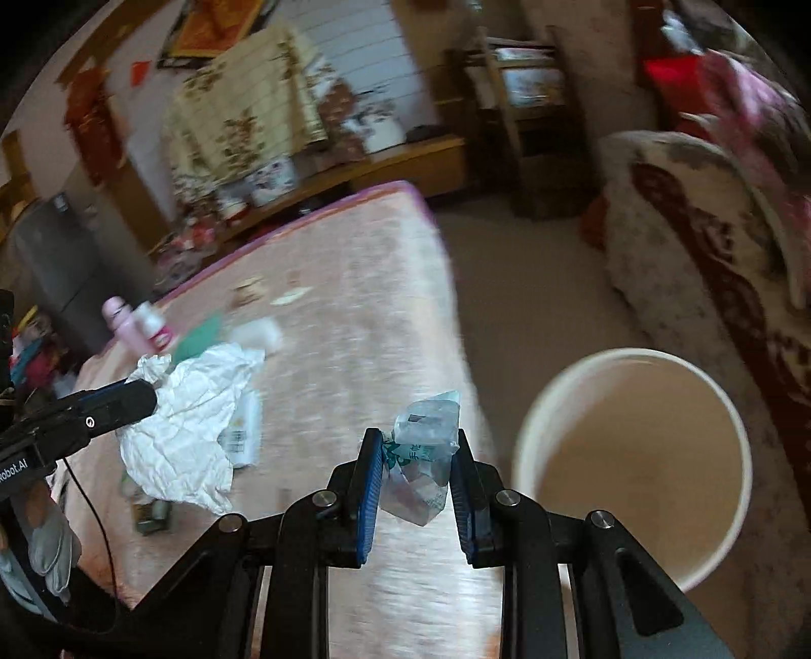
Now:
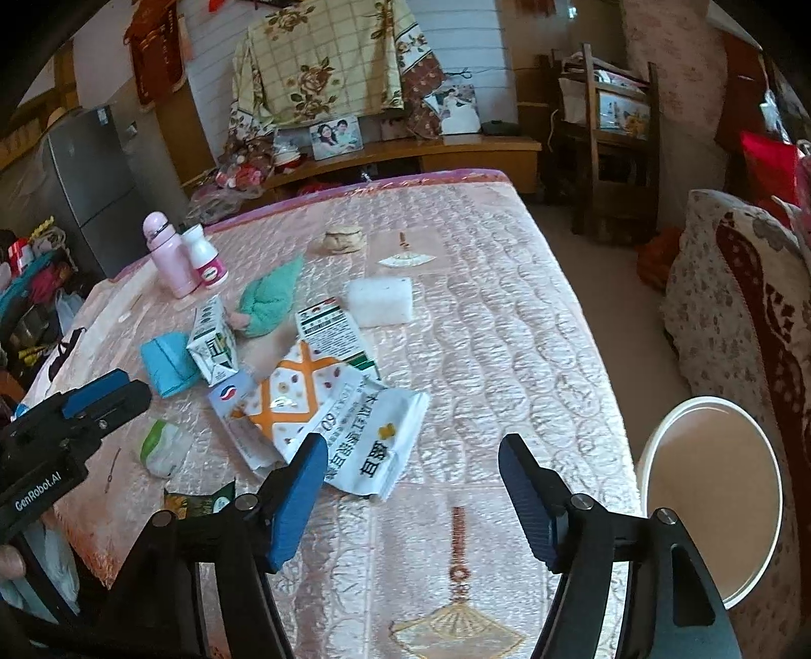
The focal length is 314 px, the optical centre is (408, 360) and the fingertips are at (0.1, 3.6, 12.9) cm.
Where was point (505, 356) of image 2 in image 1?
[343, 361]
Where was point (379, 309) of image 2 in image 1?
[252, 347]
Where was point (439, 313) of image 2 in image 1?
[304, 336]
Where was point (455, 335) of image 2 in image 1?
[310, 353]
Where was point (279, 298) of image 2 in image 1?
[197, 353]
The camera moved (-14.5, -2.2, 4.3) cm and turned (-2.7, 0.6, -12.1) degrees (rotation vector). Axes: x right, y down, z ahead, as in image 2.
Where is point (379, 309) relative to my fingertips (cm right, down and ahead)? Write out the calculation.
Same point in image 1: (252, 347)
Lens distortion: too large to triangulate
Depth ≈ 27.6 cm
Right of the camera = (x - centre x) × depth / focal length = (379 - 408) × 27.6 / 314 = -2.5 cm
Down from the camera = (y - centre y) × depth / focal length = (309 - 360) × 27.6 / 314 = -4.5 cm
From the fingertips = (right, down, depth) - fingertips = (-2.5, -4.5, 27.6) - (0.1, 3.6, 12.9) = (-2.6, -8.1, 14.7) cm
Between the fingers? no
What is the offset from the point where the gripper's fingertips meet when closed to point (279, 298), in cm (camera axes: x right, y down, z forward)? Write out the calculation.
Same point in image 1: (197, 353)
Lens distortion: too large to triangulate
Depth ≈ 31.0 cm
Right of the camera ≈ -13.7 cm
Down from the camera ≈ -6.6 cm
From the fingertips = (right, down, depth) - fingertips = (-13.7, -6.6, 31.0) - (0.1, 3.6, 12.9) = (-13.8, -10.2, 18.1) cm
Between the fingers? no
